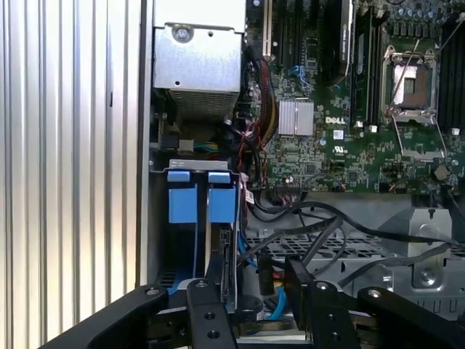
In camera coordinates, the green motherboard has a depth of 37.4 cm.
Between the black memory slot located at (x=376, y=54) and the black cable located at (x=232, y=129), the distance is 23.0 cm.
